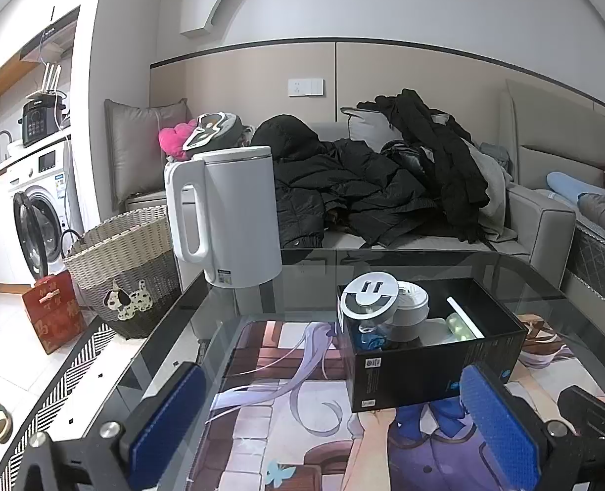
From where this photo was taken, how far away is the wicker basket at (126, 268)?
It's 93.4 centimetres away.
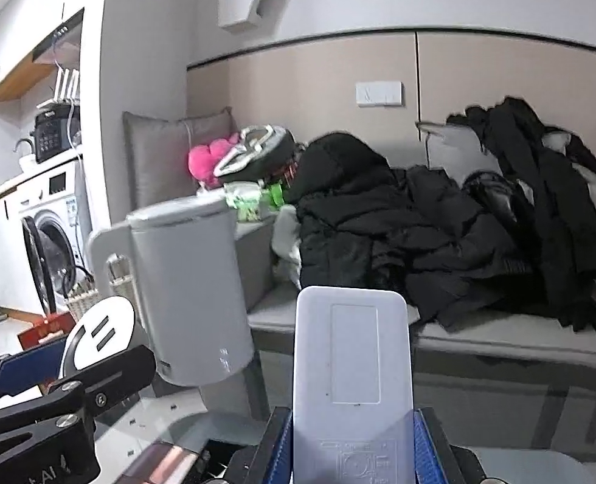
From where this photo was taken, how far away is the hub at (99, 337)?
It's 16.4 centimetres away.
